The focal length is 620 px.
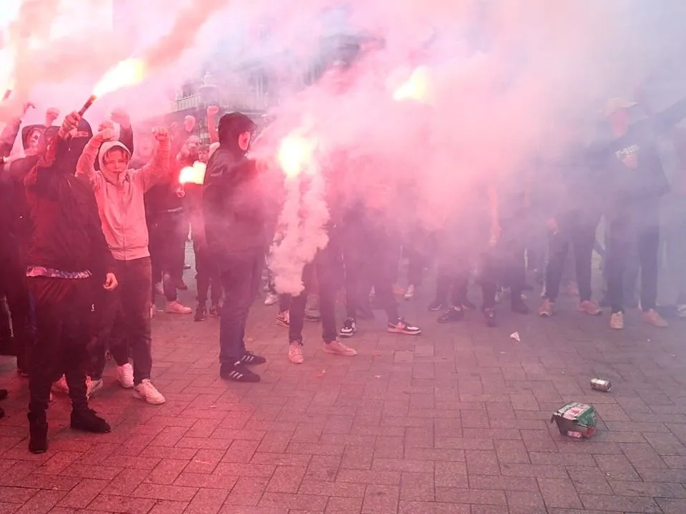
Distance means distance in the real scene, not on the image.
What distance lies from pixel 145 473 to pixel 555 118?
5788 mm

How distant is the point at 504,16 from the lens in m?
6.08

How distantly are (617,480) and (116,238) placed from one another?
3559 millimetres

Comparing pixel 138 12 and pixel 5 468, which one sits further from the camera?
pixel 138 12

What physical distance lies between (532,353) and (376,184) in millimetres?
2321

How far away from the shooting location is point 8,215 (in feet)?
15.8

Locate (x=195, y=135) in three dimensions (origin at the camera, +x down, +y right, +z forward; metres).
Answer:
(-1.46, -1.78, 7.42)

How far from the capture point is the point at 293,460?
3.55 meters

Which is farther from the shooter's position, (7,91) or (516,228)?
(516,228)

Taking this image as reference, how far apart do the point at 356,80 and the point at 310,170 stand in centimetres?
156

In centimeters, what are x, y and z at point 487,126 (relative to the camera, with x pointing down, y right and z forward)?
(-144, 160, 703)

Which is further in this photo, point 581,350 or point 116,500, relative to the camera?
point 581,350

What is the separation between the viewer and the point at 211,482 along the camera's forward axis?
10.8ft

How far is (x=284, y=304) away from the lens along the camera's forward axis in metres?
7.16

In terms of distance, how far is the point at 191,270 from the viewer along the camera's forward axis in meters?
11.6

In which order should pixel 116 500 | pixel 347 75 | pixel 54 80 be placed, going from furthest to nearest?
pixel 347 75 → pixel 54 80 → pixel 116 500

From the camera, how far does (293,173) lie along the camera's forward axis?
589 cm

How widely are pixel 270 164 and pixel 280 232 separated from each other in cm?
67

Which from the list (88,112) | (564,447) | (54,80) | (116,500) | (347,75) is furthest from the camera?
(347,75)

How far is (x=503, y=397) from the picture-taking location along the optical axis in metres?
4.57

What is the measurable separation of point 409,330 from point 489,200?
1.77m

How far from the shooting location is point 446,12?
5953 mm

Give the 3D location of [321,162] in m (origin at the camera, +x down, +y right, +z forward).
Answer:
(-0.90, -0.20, 5.94)
